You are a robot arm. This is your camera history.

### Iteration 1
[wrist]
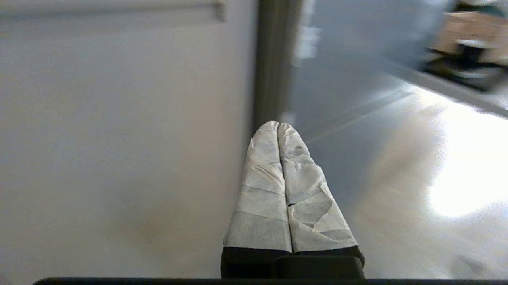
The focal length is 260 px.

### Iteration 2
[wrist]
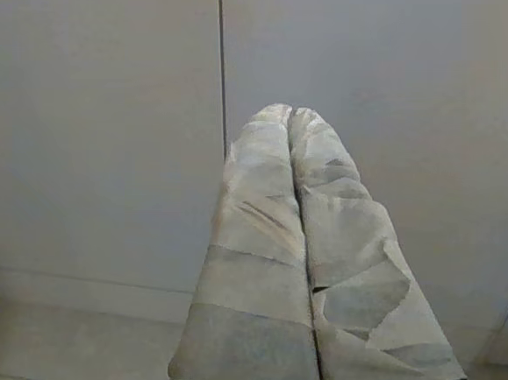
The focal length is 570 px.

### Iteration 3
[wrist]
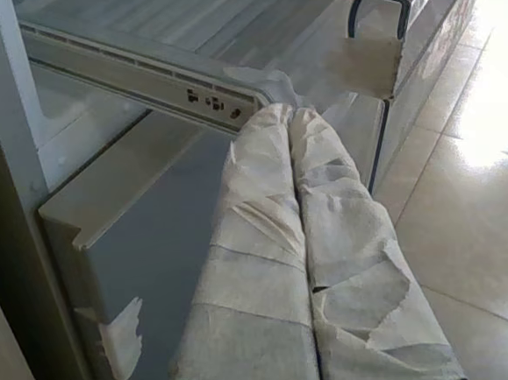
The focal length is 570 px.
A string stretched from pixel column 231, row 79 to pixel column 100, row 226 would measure fifteen centimetres.
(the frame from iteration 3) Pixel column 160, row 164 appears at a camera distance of forty-seven centimetres.
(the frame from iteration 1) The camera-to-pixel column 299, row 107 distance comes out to fifty-five centimetres.
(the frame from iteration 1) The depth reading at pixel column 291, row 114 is fifty-five centimetres.
